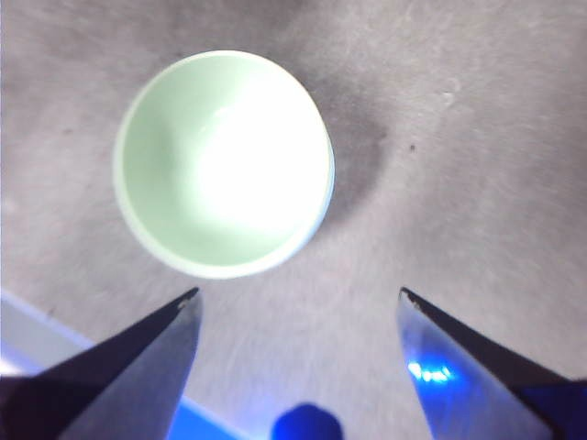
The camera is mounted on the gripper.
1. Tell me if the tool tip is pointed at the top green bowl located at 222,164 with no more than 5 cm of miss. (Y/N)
N
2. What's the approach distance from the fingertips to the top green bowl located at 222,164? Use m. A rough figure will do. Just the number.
0.21
